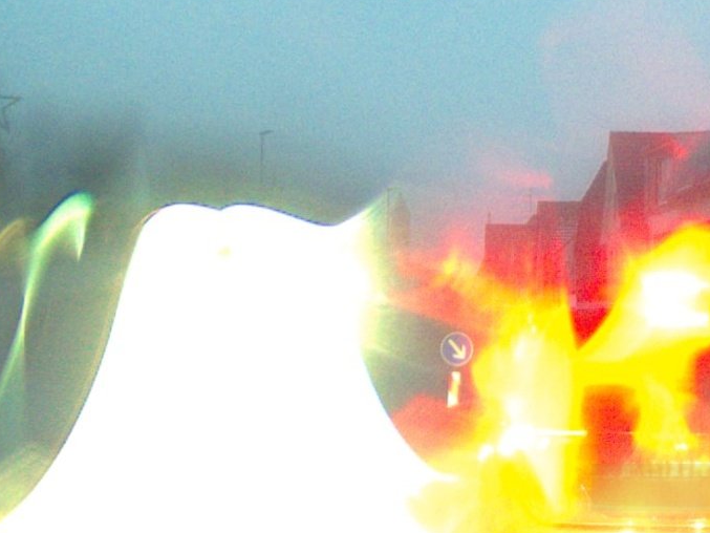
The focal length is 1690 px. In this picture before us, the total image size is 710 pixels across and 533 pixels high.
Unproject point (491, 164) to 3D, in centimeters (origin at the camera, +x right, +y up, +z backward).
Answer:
(180, 129, -2240)

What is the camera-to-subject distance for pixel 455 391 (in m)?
22.4

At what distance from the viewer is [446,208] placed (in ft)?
73.6

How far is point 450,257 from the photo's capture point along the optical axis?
22.4 m

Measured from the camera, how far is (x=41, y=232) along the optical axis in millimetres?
82514

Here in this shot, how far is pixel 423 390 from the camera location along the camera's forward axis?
73.6ft

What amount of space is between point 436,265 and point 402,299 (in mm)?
620

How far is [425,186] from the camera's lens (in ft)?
73.9

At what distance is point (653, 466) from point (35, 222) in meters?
74.1

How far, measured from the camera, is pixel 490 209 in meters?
22.5

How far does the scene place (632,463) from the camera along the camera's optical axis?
6984mm

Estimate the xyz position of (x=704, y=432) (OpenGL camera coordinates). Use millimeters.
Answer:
(1449, -661, -6924)

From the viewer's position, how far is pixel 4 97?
3937 cm

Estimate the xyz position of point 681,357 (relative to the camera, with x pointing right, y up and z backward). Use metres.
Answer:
(1.36, -0.36, -7.00)
